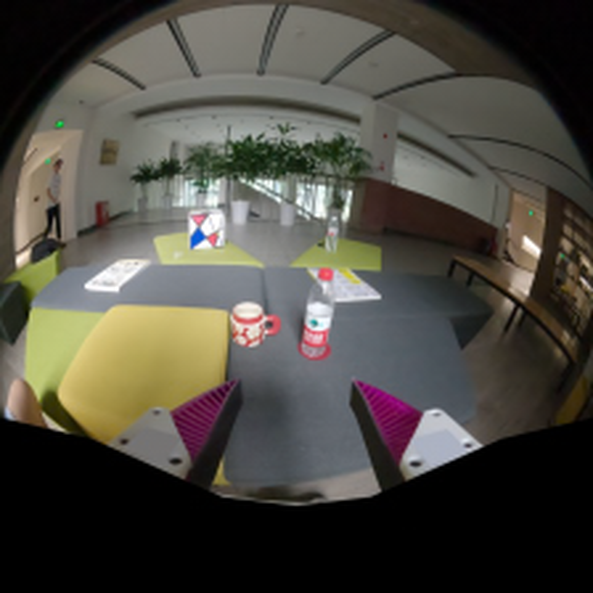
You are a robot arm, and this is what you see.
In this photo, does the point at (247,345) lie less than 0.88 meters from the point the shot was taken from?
Yes

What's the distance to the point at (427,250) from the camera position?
4.27 meters

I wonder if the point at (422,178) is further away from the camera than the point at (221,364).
Yes

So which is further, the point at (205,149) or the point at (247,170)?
The point at (205,149)

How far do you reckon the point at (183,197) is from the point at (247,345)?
8.63 meters

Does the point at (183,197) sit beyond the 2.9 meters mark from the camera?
Yes

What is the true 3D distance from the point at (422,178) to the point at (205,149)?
8.39 meters

